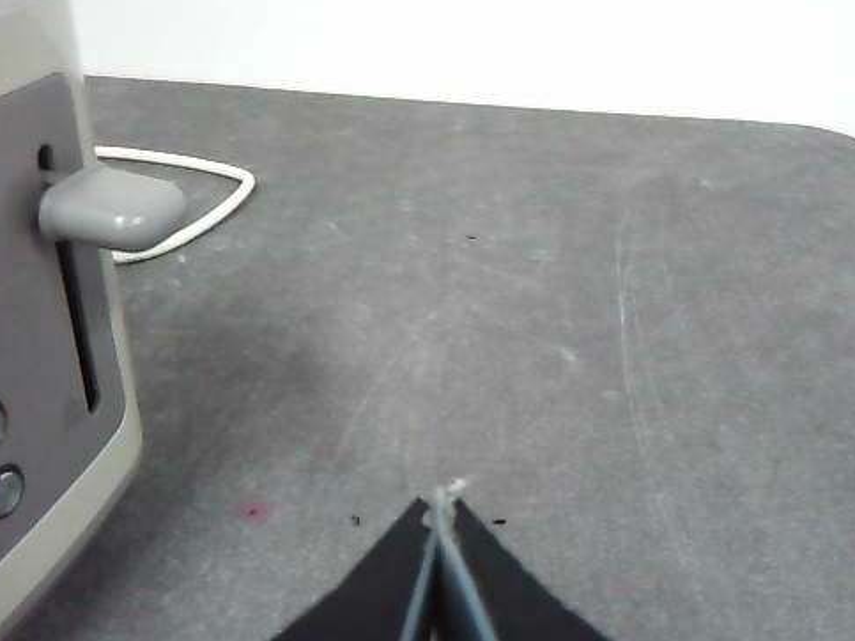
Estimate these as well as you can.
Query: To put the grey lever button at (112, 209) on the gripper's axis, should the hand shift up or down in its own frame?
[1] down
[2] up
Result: 2
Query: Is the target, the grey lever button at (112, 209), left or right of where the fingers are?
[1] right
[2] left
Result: 2
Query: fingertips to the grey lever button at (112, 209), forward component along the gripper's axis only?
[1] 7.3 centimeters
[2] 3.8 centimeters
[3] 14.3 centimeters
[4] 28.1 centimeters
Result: 1
